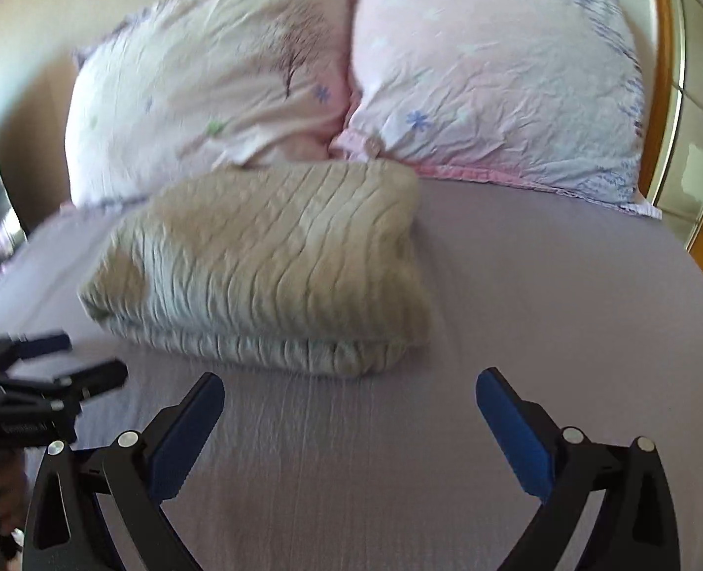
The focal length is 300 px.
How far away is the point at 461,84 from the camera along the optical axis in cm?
24.8

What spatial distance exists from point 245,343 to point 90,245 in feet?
1.068

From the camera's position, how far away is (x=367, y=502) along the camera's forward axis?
0.082 meters

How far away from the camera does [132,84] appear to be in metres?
0.266

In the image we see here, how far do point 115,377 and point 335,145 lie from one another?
1.025ft

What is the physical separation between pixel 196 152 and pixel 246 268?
28.9 cm

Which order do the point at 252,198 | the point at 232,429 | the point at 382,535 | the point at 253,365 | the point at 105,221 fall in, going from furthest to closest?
the point at 105,221
the point at 252,198
the point at 253,365
the point at 232,429
the point at 382,535

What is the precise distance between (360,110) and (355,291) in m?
0.279

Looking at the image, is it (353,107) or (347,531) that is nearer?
(347,531)

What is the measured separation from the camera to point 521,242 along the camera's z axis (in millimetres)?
196

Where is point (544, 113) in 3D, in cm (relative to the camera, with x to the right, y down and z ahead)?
(20.7, -18.4, 24.0)

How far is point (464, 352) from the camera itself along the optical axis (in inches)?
4.99

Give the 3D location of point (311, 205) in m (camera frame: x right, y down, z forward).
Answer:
(-0.020, -0.040, 0.150)

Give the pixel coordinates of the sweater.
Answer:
(273, 261)

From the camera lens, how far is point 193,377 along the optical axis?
0.426ft

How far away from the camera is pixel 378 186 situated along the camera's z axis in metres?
0.152

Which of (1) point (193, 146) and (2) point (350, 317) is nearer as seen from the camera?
(2) point (350, 317)

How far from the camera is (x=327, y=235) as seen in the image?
126 millimetres
